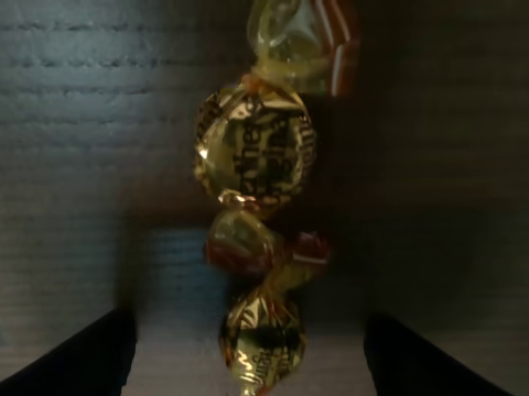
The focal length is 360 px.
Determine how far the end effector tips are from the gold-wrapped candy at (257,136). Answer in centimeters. 5.9 cm
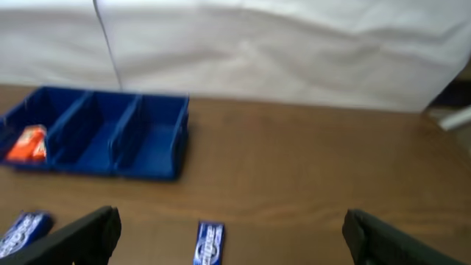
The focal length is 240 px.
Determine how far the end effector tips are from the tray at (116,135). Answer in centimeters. 33.7 cm
